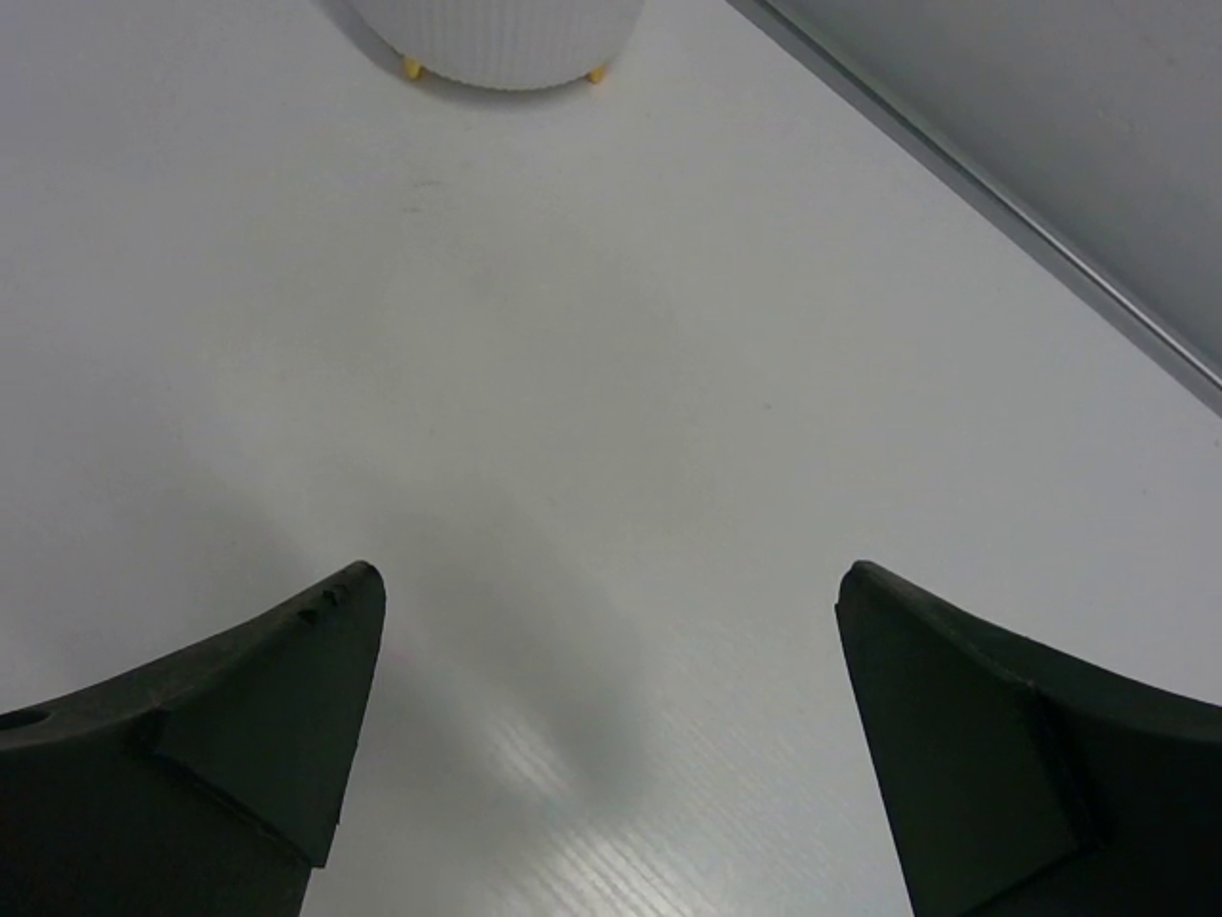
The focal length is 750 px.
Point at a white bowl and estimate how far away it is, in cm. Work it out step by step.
Position in the image: (482, 42)
Edges: (392, 44), (623, 44)
Apparent span = 623 − 392 = 231 px
Actual span ≈ 10.4 cm
Depth = focal length × actual span ÷ apparent span = 750 × 10.4 ÷ 231 = 33.8 cm
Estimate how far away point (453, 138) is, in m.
0.344
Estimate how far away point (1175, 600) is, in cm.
33.9
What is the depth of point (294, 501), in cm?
27.2
